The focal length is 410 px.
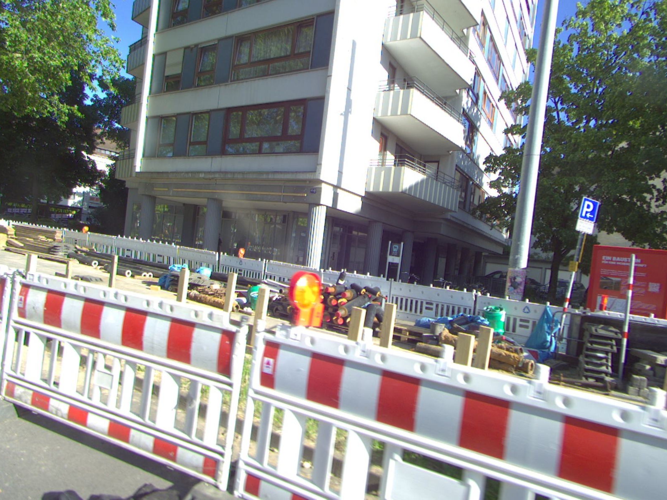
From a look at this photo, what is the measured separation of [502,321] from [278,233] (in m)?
11.2

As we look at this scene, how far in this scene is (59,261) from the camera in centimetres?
1619

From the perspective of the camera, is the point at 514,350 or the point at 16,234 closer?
the point at 514,350

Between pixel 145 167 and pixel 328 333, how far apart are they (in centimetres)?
1410

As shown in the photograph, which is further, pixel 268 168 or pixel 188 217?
pixel 188 217

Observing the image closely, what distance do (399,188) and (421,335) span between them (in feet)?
23.6

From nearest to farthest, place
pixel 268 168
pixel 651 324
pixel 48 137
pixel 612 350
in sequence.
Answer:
pixel 612 350, pixel 651 324, pixel 268 168, pixel 48 137

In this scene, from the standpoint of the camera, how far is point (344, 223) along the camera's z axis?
2178 cm

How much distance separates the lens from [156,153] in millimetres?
18478

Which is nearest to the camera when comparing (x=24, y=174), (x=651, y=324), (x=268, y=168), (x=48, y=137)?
(x=651, y=324)

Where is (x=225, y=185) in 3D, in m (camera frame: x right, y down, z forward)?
(-4.19, -2.42, 16.06)

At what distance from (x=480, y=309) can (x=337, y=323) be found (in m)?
3.37

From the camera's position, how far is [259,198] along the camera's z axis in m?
15.0

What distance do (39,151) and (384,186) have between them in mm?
30013

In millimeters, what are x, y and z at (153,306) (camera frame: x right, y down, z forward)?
(-4159, 1262, 9453)

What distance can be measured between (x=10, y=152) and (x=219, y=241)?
23639 mm

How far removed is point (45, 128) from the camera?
32.0 m

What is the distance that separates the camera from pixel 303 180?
14.0 metres

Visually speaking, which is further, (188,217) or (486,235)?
(486,235)

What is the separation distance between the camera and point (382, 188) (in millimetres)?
15545

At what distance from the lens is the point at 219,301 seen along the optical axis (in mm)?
10260

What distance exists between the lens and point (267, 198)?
14.9 meters

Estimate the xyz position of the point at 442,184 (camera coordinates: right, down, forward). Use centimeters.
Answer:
(527, -305, 1998)
